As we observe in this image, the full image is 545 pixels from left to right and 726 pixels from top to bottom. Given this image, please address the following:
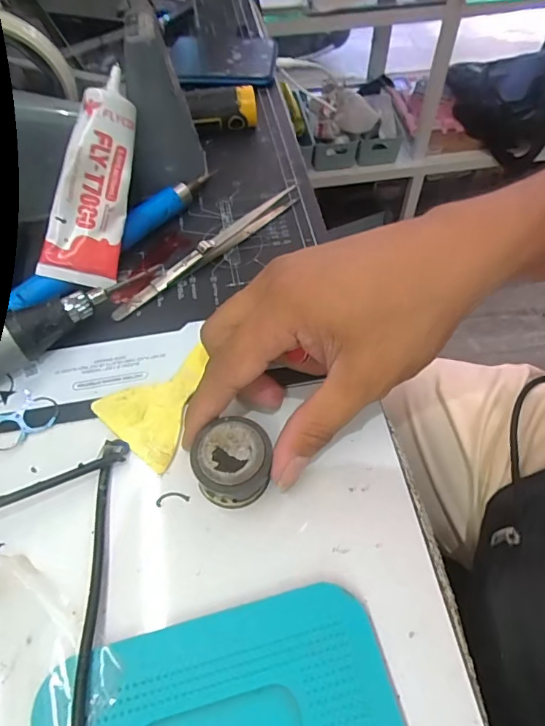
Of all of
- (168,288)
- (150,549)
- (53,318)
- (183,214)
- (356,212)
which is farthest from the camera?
(356,212)

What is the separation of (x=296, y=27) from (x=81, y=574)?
970mm

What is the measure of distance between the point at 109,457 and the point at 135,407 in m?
0.03

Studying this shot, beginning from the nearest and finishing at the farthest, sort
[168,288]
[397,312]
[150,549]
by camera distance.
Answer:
[397,312], [150,549], [168,288]

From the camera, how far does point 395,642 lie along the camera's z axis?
20.5 cm

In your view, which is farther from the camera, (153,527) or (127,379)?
(127,379)

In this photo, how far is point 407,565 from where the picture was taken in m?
0.22

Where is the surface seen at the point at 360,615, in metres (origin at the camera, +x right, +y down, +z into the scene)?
(0.038, 0.109, 0.209)

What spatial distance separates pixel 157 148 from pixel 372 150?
0.87m

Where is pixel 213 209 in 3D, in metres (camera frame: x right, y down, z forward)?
(-0.042, -0.110, 0.351)

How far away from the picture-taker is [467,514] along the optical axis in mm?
437

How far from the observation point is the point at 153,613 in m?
0.21

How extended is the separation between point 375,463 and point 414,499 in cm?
2.6

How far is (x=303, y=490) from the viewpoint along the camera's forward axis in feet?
0.79

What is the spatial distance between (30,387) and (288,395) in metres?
0.15

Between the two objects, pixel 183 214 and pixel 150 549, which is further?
pixel 183 214

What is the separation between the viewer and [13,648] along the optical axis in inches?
8.17

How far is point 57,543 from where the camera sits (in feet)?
0.76

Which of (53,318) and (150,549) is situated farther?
(53,318)

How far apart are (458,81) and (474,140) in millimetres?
163

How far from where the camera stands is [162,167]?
1.150 ft

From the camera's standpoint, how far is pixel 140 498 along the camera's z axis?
0.24 meters

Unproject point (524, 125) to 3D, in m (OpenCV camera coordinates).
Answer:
(0.560, -0.528, 1.079)
